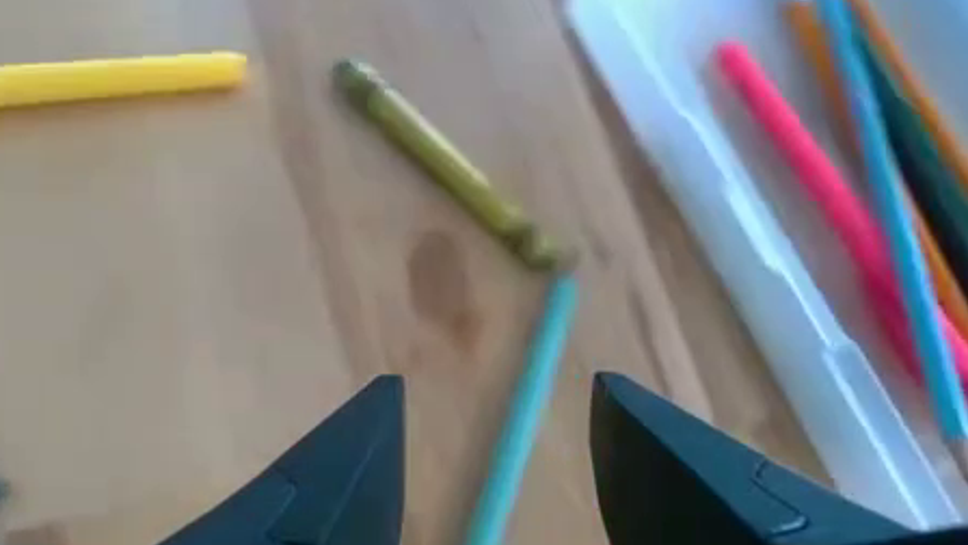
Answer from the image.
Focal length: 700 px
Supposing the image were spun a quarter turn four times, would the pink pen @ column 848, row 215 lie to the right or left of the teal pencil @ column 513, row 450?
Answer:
right
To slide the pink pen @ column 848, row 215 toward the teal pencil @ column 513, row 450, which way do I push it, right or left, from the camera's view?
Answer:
left
